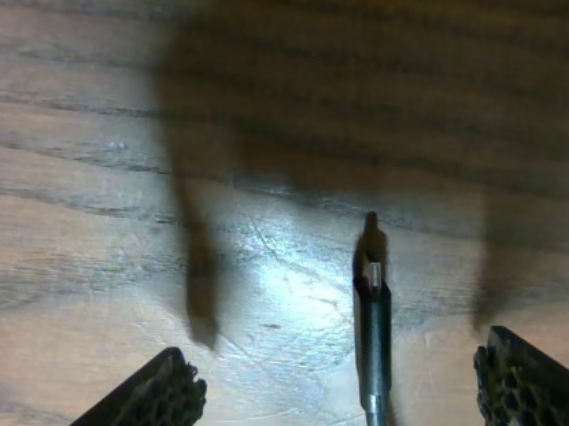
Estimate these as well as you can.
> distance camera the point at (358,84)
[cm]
7.7
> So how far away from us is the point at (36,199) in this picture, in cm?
9.2
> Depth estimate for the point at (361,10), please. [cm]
7.1
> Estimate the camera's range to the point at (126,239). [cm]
9.5
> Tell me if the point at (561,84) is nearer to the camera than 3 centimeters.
Nope.
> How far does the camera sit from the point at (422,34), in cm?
7.2
